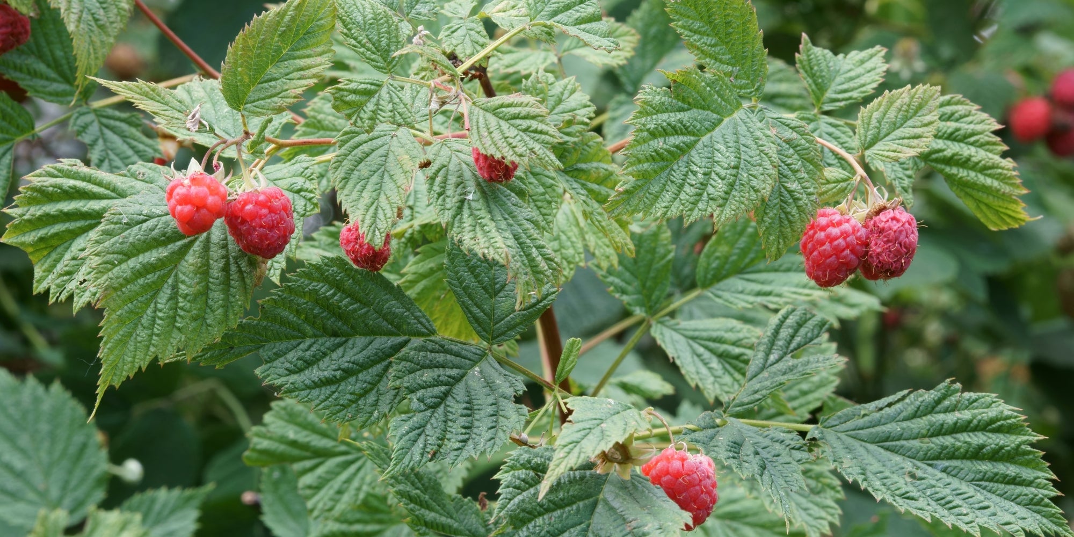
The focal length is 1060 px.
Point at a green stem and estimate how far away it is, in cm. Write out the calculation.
Pixel: (622, 356)
Edges: (592, 394), (648, 320)
Size in pixels = sqrt((648 - 592)^2 + (394 - 320)^2) = 93 px
Physical size ≈ 3.1 cm
Distance = focal length * physical size / size in pixels = 1060 * 3.1 / 93 = 35.3 cm
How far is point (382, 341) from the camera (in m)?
0.284
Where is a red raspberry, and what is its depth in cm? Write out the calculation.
Pixel: (685, 481)
Edges: (658, 454), (711, 512)
Size in pixels = sqrt((711 - 658)^2 + (512 - 454)^2) = 79 px
Physical size ≈ 2.0 cm
Distance = focal length * physical size / size in pixels = 1060 * 2.0 / 79 = 26.8 cm
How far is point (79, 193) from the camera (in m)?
0.268
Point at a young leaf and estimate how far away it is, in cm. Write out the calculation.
Pixel: (328, 340)
Edges: (202, 351), (434, 334)
Size in pixels = sqrt((434 - 202)^2 + (351 - 334)^2) = 233 px
Physical size ≈ 6.1 cm
Distance = focal length * physical size / size in pixels = 1060 * 6.1 / 233 = 27.8 cm
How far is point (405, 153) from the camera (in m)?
0.255
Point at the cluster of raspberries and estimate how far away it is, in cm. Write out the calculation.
Pixel: (859, 244)
Edges: (802, 253), (916, 234)
Size in pixels = sqrt((916 - 802)^2 + (253 - 234)^2) = 116 px
Physical size ≈ 3.0 cm
Distance = focal length * physical size / size in pixels = 1060 * 3.0 / 116 = 27.4 cm
